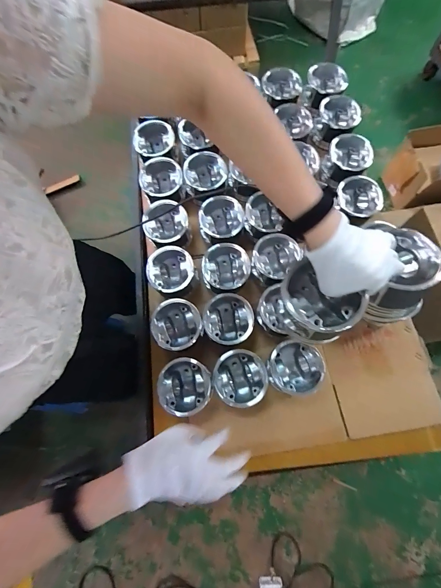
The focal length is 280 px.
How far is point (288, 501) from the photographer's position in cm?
122.8

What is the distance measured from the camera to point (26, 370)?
0.282 m

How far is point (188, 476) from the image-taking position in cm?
40.3

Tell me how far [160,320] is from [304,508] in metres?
1.264

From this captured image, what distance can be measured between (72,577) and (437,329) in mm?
1787

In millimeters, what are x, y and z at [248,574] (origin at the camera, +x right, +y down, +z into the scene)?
(118, 1169, 1148)

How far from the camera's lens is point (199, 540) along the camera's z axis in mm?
1242

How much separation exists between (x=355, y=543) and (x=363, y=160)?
149.3 cm

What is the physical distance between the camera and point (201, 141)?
0.800m

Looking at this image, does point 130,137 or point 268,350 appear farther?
point 130,137

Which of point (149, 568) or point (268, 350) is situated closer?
point (268, 350)

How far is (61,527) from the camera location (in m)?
0.331

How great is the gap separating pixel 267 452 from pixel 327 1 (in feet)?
9.269

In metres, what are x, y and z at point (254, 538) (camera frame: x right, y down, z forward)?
(0.150, 1.093, 1.233)

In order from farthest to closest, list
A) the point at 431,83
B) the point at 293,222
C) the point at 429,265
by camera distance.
1. the point at 431,83
2. the point at 429,265
3. the point at 293,222

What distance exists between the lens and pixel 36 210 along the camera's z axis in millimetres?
259

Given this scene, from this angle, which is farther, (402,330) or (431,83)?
(431,83)

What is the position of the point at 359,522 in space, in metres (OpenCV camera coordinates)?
(0.601, 0.984, 1.188)

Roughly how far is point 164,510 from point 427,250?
1.421 metres

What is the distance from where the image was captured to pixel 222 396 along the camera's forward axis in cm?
56.0

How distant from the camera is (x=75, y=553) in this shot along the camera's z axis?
1.184m

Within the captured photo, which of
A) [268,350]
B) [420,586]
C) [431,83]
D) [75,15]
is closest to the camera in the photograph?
[75,15]

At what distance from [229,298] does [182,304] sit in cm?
11.1
